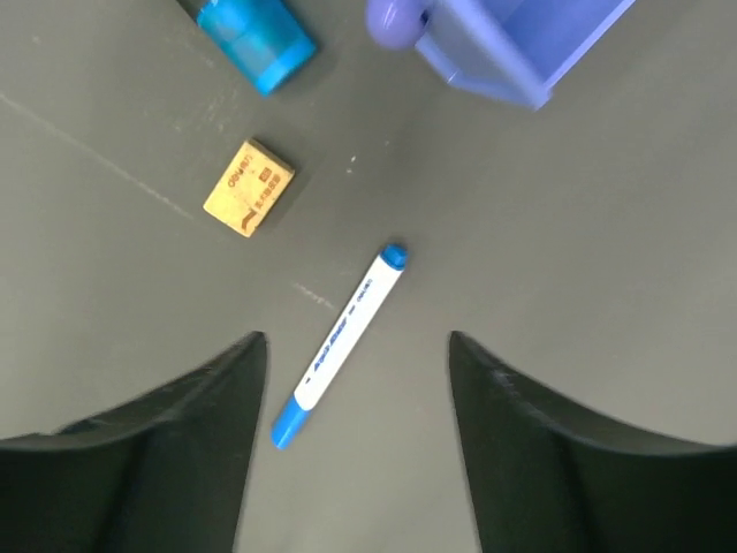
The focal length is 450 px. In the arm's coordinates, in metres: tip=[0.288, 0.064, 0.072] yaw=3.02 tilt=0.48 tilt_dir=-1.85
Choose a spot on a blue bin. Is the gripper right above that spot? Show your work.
Blue bin: pixel (504, 51)
Spot straight below the gripper: (347, 271)
Error right in the image: about 0.033 m
Error up in the image: about 0.086 m
Image right, in the arm's axes = (cos(yaw), sin(yaw)) = (cos(3.02), sin(3.02)) = (-0.993, 0.121)
Image up, in the arm's axes = (-sin(yaw), cos(yaw)) = (-0.121, -0.993)
Move = error right * image right + error up * image up = 0.033 * (-0.993, 0.121) + 0.086 * (-0.121, -0.993) = (-0.043, -0.081) m
Goal = tip + move = (0.288, 0.064) + (-0.043, -0.081) = (0.245, -0.017) m
Length of the move = sqrt((-0.043)^2 + (-0.081)^2) = 0.092 m
Lined up (within 0.02 m)? 0.092 >= 0.02, so no
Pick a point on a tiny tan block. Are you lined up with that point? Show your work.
Tiny tan block: pixel (257, 177)
Spot straight below the gripper: (347, 271)
Error right in the image: about -0.035 m
Error up in the image: about 0.045 m
Image right, in the arm's axes = (cos(yaw), sin(yaw)) = (cos(3.02), sin(3.02)) = (-0.993, 0.121)
Image up, in the arm's axes = (-sin(yaw), cos(yaw)) = (-0.121, -0.993)
Move = error right * image right + error up * image up = -0.035 * (-0.993, 0.121) + 0.045 * (-0.121, -0.993) = (0.029, -0.049) m
Goal = tip + move = (0.288, 0.064) + (0.029, -0.049) = (0.317, 0.015) m
Length of the move = sqrt(0.029^2 + (-0.049)^2) = 0.057 m
Lined up (within 0.02 m)? 0.057 >= 0.02, so no
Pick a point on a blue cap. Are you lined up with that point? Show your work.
Blue cap: pixel (293, 417)
Spot straight below the gripper: (347, 271)
Error right in the image: about -0.028 m
Error up in the image: about -0.078 m
Image right, in the arm's axes = (cos(yaw), sin(yaw)) = (cos(3.02), sin(3.02)) = (-0.993, 0.121)
Image up, in the arm's axes = (-sin(yaw), cos(yaw)) = (-0.121, -0.993)
Move = error right * image right + error up * image up = -0.028 * (-0.993, 0.121) + (-0.078) * (-0.121, -0.993) = (0.037, 0.074) m
Goal = tip + move = (0.288, 0.064) + (0.037, 0.074) = (0.325, 0.138) m
Length of the move = sqrt(0.037^2 + 0.074^2) = 0.083 m
Lined up (within 0.02 m)? 0.083 >= 0.02, so no
